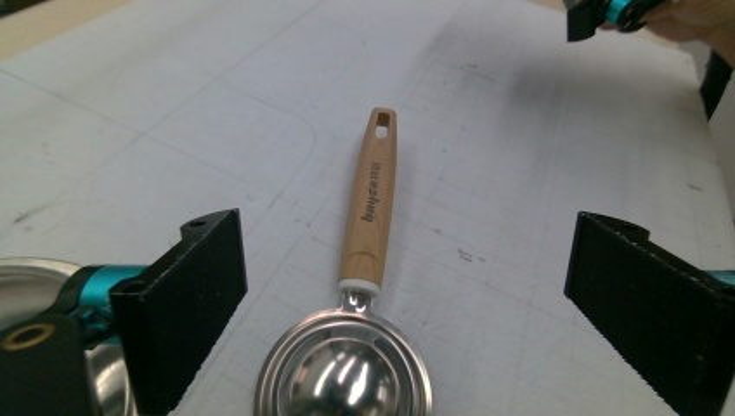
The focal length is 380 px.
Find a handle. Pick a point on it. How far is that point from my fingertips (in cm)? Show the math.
Where the fingertips would meet: pixel (399, 232), depth: about 11.4 cm
Handle: pixel (373, 182), depth: about 20.7 cm
Forward = object depth - fingertip depth = 20.7 - 11.4 = 9.3 cm
Right of the fingertips: about -0.6 cm
Down from the fingertips: about -2.1 cm
Straight-line distance = sqrt(forward^2 + right^2 + down^2) = sqrt(9.3^2 + (-0.6)^2 + (-2.1)^2) = 9.6 cm
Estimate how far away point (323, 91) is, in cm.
28.8
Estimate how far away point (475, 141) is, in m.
0.275
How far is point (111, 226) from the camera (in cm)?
19.7
